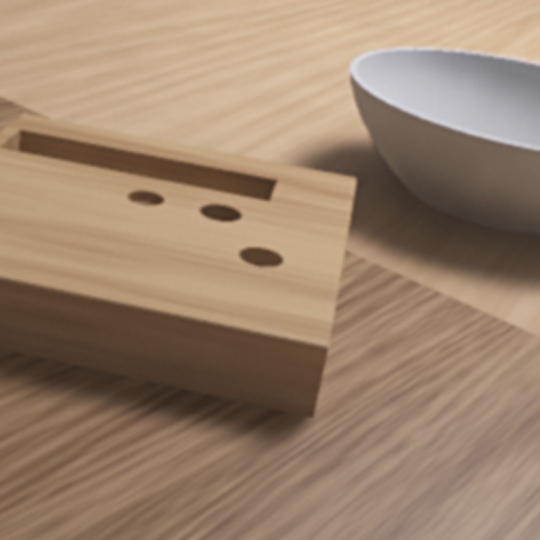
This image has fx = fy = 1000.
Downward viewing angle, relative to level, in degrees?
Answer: Roughly 26°
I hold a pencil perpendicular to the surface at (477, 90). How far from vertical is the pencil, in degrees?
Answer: Roughly 58°
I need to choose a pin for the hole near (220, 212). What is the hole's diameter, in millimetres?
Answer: Roughly 13 mm
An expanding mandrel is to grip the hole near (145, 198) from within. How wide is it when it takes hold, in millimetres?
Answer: Roughly 12 mm
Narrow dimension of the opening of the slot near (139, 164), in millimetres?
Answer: Roughly 21 mm
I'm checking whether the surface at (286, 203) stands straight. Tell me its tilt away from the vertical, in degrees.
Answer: Roughly 90°
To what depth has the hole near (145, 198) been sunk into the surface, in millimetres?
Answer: Roughly 3 mm
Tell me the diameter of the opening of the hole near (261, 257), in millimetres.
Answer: Roughly 13 mm
